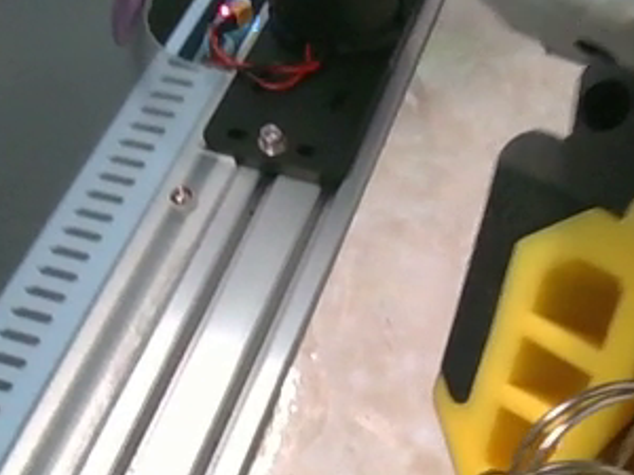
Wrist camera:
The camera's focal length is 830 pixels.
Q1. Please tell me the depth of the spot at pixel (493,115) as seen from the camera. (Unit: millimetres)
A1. 412 mm, roughly.

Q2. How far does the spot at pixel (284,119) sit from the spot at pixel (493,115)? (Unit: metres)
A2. 0.10 m

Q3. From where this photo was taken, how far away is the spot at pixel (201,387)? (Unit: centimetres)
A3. Looks like 34 cm.

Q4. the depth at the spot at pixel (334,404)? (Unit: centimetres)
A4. The camera is 33 cm from the spot at pixel (334,404).

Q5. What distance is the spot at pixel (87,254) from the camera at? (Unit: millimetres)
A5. Close to 384 mm.

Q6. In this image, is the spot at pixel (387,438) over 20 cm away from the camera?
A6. yes

